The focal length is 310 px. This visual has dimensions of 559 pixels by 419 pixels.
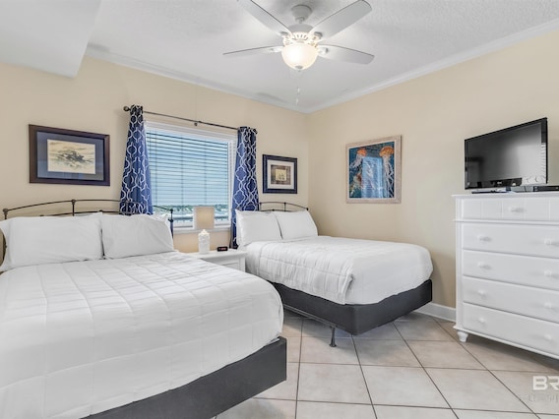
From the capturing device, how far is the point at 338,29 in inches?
83.8

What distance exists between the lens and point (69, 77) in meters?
2.93

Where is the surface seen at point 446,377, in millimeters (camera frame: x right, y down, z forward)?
(1184, 1190, 2164)

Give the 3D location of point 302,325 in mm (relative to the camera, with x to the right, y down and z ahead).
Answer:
(240, 1191, 3165)

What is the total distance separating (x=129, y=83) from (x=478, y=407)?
403cm

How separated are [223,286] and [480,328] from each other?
7.35 feet

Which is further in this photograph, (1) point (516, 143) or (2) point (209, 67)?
(2) point (209, 67)

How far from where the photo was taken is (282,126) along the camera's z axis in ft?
15.3

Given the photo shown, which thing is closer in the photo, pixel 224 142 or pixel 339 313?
pixel 339 313

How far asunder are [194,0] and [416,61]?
233 cm

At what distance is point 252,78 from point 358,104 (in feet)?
4.94

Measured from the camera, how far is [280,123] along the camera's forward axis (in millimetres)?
4637

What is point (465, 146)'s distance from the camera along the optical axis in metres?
2.90

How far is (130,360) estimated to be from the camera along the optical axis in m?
1.26

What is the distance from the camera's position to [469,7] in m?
2.35

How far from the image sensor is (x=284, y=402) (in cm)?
190

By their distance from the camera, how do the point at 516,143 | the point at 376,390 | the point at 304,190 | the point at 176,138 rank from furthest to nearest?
the point at 304,190 > the point at 176,138 > the point at 516,143 > the point at 376,390

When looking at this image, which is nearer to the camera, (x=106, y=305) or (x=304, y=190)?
(x=106, y=305)

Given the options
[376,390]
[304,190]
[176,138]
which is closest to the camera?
[376,390]

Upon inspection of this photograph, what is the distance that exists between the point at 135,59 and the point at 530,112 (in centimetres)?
384

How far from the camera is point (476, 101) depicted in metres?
3.06

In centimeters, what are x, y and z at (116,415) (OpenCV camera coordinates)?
(-64, 81, 122)

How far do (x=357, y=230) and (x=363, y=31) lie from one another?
7.94 ft
